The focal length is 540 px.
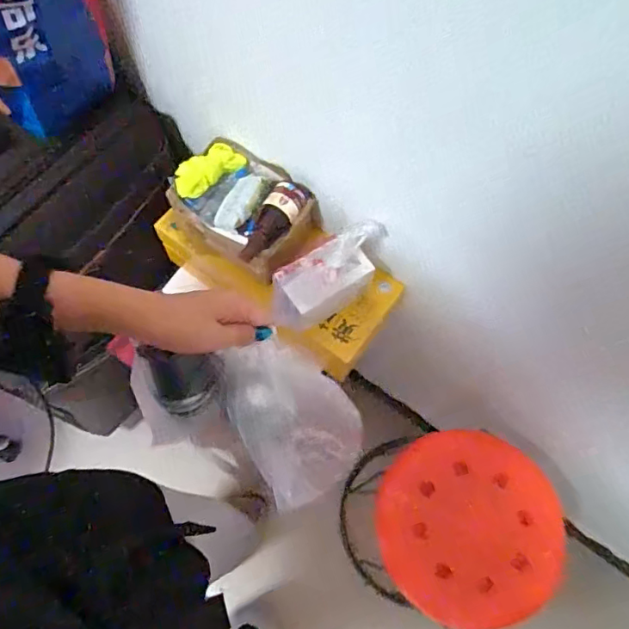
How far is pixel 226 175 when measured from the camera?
77.0 cm

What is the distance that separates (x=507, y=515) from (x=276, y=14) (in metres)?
0.807

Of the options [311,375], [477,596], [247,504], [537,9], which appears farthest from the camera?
[247,504]

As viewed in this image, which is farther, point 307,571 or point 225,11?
point 307,571

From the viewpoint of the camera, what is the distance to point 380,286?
788 mm

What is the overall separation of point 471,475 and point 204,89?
733 millimetres

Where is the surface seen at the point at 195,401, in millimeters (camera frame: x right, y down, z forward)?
(-105, 77, 473)

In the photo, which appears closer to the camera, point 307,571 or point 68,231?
point 68,231

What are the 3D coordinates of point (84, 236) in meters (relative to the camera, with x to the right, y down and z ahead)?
(-0.343, -0.117, 0.787)

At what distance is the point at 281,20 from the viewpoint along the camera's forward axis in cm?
75.0

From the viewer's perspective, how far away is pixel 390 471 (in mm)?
879

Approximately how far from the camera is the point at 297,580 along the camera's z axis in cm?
116.1

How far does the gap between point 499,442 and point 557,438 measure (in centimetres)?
25.6

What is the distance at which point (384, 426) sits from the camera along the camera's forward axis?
1220mm

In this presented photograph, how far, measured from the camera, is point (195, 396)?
471 mm

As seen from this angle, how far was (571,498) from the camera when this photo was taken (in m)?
1.078

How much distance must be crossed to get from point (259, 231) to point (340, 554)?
78.0 cm

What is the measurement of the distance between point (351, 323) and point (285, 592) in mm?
709

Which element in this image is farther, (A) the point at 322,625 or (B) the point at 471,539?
(A) the point at 322,625

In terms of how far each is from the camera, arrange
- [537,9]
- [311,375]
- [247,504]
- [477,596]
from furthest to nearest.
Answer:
[247,504] > [477,596] > [537,9] > [311,375]

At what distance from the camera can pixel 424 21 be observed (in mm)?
737

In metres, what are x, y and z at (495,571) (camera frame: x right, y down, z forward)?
(0.266, 0.380, 0.815)

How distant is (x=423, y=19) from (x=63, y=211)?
57.5 centimetres
